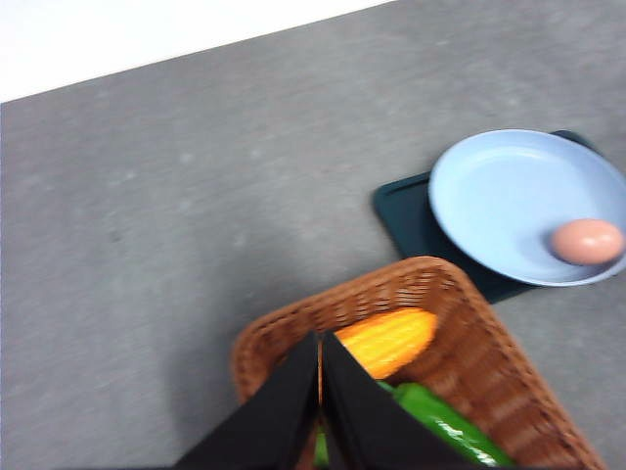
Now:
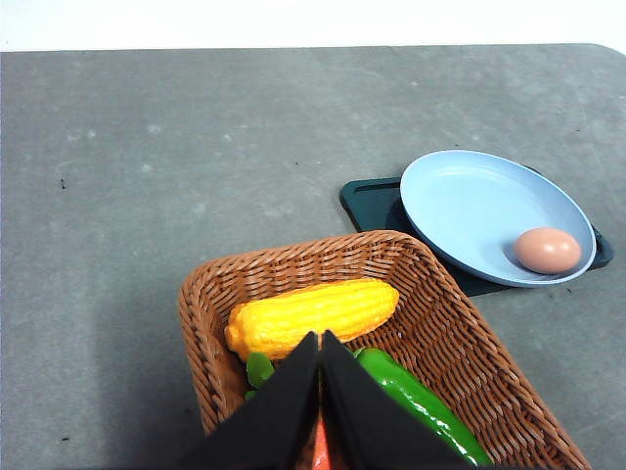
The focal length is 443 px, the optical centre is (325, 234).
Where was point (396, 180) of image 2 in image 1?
[427, 176]
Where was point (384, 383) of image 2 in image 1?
[426, 422]
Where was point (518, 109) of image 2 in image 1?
[561, 53]
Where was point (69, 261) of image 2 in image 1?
[136, 317]
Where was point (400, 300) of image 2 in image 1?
[438, 322]
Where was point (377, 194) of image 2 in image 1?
[408, 195]
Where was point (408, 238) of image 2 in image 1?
[440, 264]
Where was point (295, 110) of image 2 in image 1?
[318, 105]
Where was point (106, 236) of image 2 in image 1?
[161, 285]
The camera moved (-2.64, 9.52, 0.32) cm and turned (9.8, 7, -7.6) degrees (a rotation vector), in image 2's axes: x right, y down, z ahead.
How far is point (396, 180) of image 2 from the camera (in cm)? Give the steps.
In image 1: (427, 176)
Lens distortion: small
Corrected for the turn = (427, 176) rotated by (-9.8, -7, 7.6) degrees = (373, 262)
Shift in y = 262 − 180 = 82 px
Pixels from centre = 262 − 234 = 28 px
Depth = (focal length × move down − pixels from centre × move ahead) ÷ shift = (443 × 9.52 − 28 × 0.32) ÷ 82 = (4217.36 − 8.96) ÷ 82 = 4208.4 ÷ 82 = 51.3 cm
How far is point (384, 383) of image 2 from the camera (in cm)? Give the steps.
In image 1: (426, 422)
Lens distortion: small
Corrected for the turn = (426, 422) rotated by (-9.8, -7, 7.6) degrees = (344, 524)
Shift in y = 524 − 383 = 141 px
Pixels from centre = 524 − 234 = 290 px
Depth = (focal length × move down − pixels from centre × move ahead) ÷ shift = (443 × 9.52 − 290 × 0.32) ÷ 141 = (4217.36 − 92.8) ÷ 141 = 4124.56 ÷ 141 = 29.3 cm
